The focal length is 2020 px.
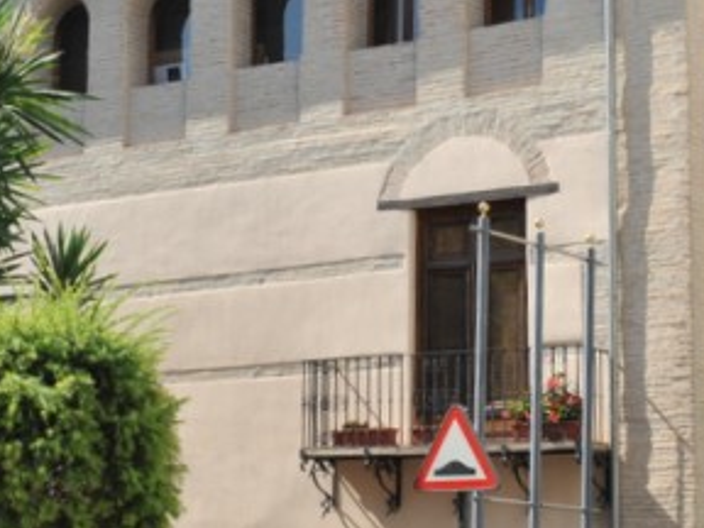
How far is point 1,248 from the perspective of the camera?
14.6 m

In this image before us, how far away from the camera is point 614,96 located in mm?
20498

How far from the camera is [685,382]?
19.7 metres

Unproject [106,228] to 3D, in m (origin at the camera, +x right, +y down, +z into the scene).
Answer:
(-2.90, -0.42, 23.68)

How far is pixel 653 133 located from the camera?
20.4 meters

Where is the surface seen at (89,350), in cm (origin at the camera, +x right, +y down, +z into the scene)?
(-132, 43, 1006)

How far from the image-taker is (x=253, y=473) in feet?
72.1

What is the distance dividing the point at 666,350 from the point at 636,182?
175 centimetres

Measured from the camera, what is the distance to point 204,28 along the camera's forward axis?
76.4 ft

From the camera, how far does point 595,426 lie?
20.0m

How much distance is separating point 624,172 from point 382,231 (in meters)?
2.75

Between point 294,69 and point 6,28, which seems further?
point 294,69

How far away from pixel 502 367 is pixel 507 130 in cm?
250

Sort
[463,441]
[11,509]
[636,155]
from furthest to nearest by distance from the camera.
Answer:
[636,155] → [463,441] → [11,509]

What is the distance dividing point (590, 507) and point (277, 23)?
7163mm

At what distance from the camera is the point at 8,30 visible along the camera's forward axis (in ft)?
53.3

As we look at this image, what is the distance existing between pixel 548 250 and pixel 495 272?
63.8 inches

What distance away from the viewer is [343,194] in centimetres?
2198

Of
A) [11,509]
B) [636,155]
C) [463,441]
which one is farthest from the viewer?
[636,155]

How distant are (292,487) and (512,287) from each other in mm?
3227

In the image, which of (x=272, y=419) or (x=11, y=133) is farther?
(x=272, y=419)

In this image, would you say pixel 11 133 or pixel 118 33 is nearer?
pixel 11 133

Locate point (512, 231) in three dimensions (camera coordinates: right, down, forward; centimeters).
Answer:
(166, -34, 2111)
